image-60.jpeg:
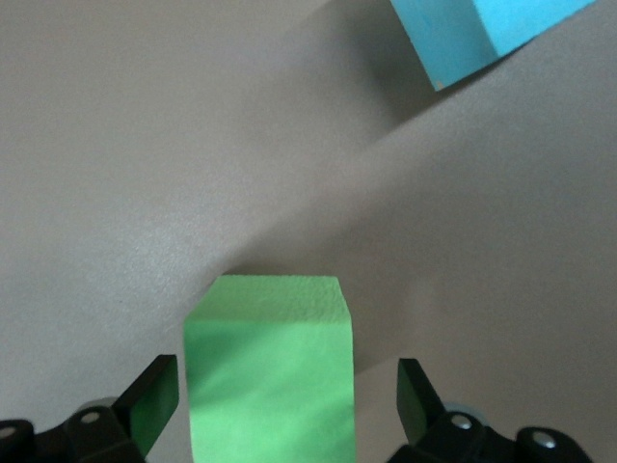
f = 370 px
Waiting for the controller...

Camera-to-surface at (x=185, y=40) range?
approximately 6.6 in
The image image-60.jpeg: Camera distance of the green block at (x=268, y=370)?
approximately 5.2 in
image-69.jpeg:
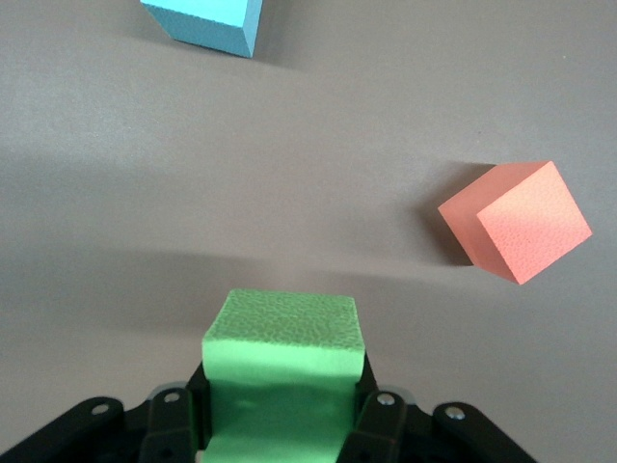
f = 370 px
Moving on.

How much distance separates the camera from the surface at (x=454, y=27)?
approximately 10.9 in
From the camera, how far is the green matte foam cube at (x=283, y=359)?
approximately 4.9 in
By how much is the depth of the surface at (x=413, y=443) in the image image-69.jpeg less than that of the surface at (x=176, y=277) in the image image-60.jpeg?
3.3 in
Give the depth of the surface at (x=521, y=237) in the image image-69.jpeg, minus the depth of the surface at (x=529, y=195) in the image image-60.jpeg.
2.2 in
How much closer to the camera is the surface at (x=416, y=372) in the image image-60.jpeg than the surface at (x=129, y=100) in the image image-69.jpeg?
5.2 in
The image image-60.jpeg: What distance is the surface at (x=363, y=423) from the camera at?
approximately 8.0 in
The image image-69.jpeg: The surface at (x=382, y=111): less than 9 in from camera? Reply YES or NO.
NO
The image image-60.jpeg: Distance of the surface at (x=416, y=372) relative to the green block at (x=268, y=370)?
approximately 2.1 in
